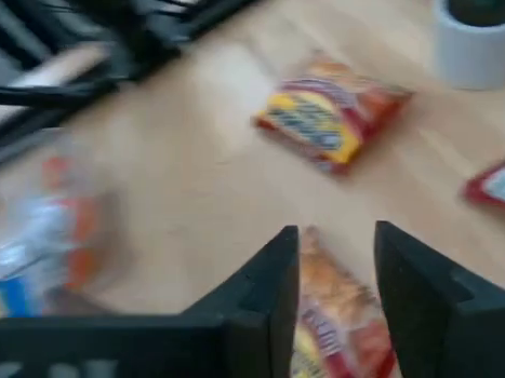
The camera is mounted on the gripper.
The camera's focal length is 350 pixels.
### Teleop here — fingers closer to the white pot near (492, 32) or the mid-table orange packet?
The mid-table orange packet.

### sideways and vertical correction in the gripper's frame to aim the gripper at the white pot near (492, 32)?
Right: 15.8 cm / up: 7.1 cm.

